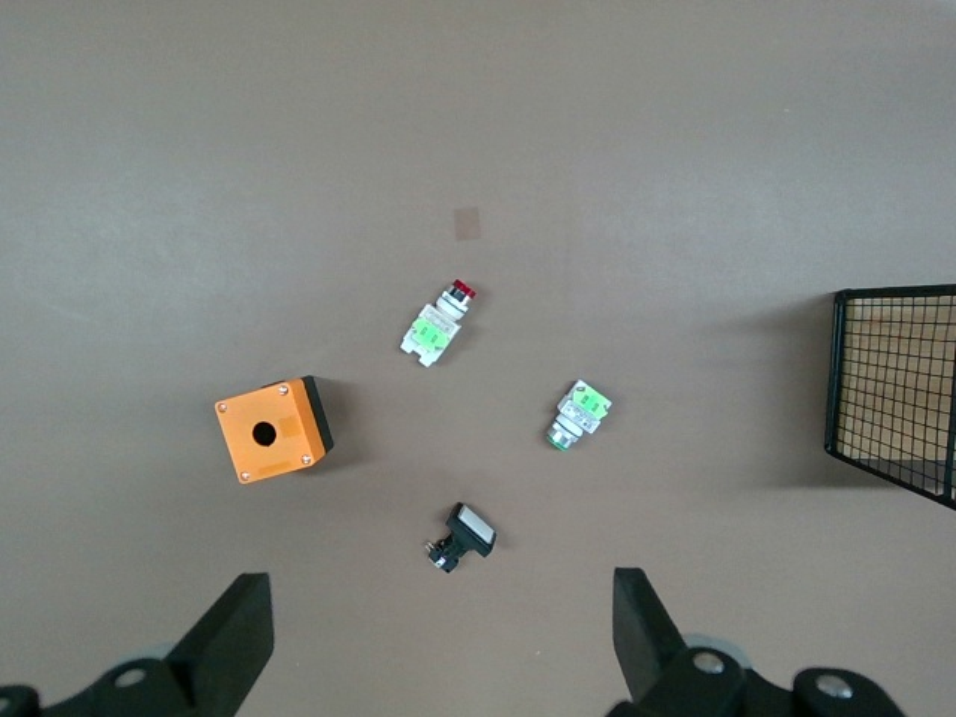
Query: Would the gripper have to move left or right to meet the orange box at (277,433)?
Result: left
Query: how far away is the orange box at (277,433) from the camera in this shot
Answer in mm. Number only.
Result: 495
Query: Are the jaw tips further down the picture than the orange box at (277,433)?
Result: yes
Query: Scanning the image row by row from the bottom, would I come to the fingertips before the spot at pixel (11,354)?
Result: yes
